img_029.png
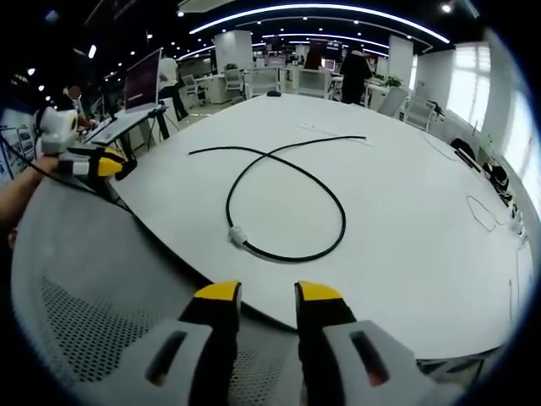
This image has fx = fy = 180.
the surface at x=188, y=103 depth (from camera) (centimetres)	397.7
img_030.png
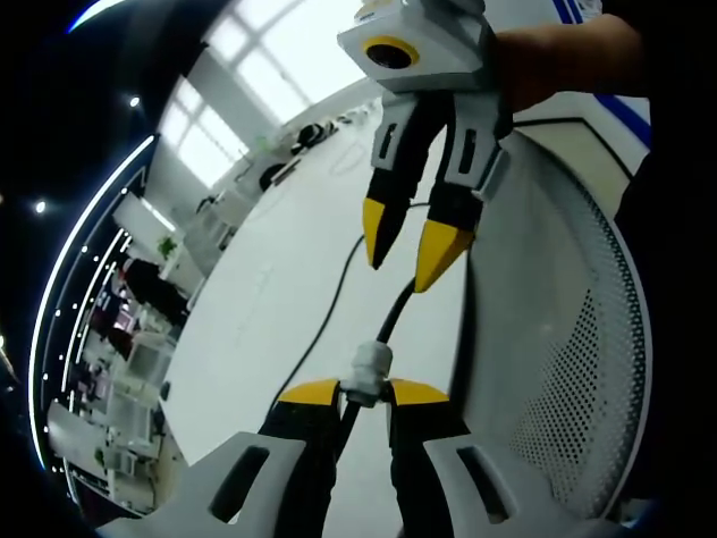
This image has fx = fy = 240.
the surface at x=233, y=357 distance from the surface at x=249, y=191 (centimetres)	141.0
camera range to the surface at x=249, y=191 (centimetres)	160.8
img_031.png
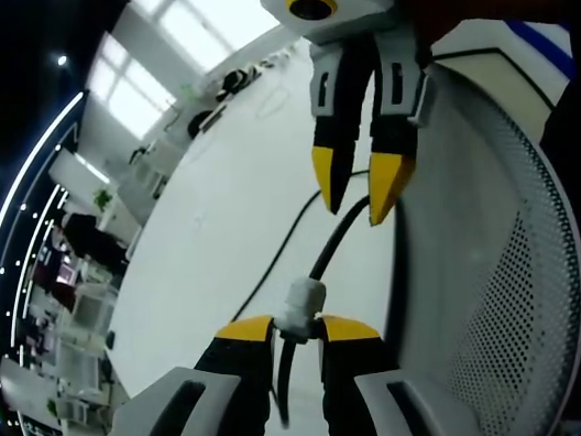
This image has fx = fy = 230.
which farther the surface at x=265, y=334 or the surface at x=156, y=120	surface at x=156, y=120
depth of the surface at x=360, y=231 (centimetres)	36.8
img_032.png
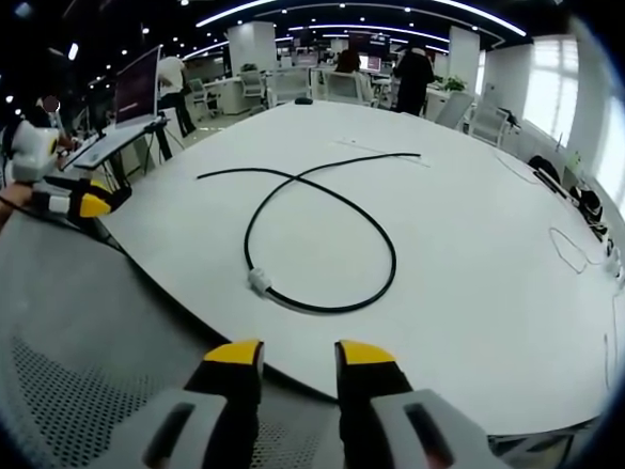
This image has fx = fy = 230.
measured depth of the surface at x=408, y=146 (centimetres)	61.6
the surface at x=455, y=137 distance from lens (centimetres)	77.7
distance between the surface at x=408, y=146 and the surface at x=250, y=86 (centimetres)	426.0
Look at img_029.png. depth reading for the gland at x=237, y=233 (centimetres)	27.1
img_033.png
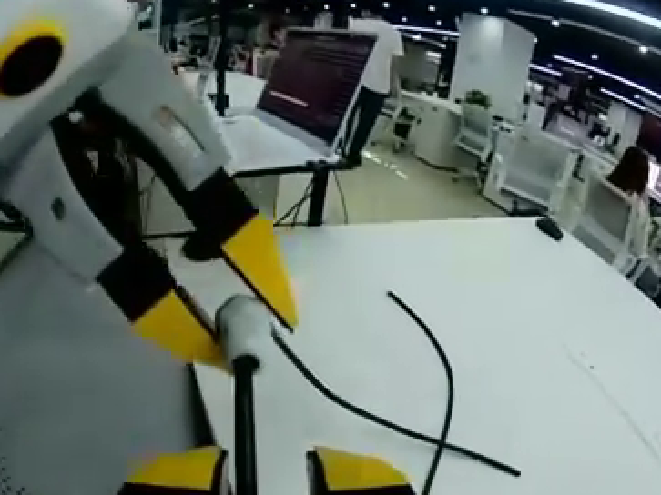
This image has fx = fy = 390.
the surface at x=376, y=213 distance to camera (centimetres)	303.4
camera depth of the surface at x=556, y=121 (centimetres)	339.7
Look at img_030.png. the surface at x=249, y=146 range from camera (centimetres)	270.1
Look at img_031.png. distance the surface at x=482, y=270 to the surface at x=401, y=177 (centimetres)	23.0
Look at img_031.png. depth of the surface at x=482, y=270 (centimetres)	22.0
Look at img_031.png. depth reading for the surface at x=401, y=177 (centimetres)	12.1
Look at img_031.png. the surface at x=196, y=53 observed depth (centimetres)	205.6
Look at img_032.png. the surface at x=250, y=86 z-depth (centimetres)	360.5
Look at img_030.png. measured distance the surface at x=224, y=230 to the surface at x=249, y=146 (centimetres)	118.1
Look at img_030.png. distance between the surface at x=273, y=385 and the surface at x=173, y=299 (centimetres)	271.7
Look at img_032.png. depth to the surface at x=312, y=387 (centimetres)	18.6
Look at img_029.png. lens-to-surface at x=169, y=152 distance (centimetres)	51.6
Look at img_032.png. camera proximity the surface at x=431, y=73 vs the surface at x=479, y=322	surface at x=479, y=322
